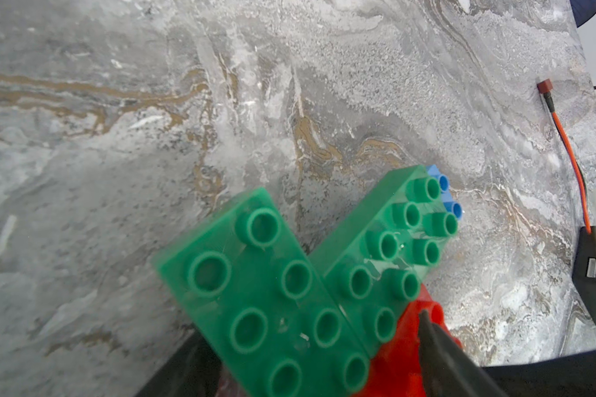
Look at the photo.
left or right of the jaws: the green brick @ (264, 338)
left

